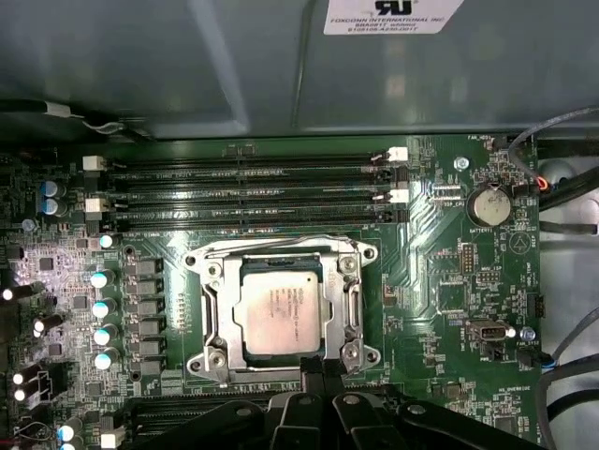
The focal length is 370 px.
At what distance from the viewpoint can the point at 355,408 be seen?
4.18 inches

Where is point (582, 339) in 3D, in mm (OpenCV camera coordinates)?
(170, 66, 219)

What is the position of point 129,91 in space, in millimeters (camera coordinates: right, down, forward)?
(-64, -52, 137)

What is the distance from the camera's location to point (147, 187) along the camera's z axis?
190mm

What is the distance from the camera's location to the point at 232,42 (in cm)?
9.8

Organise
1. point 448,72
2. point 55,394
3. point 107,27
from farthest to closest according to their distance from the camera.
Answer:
point 55,394 > point 448,72 > point 107,27

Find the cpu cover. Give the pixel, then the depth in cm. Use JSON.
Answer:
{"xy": [350, 301], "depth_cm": 19.2}

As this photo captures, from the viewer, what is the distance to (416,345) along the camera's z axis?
200mm

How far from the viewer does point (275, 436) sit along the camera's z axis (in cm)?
8.7

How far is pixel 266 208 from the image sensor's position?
193 millimetres

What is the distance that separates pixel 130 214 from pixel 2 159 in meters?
0.072

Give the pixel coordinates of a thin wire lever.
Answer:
(296, 243)

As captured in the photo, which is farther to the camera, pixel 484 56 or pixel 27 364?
pixel 27 364

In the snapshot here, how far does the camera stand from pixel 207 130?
190 mm

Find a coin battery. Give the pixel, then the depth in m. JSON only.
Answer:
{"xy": [488, 205], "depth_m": 0.194}

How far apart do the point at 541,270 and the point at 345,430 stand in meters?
0.183

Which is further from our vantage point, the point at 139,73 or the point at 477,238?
the point at 477,238

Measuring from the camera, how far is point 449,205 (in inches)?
7.86

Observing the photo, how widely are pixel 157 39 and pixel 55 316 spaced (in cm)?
15.7

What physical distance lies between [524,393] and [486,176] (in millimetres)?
122
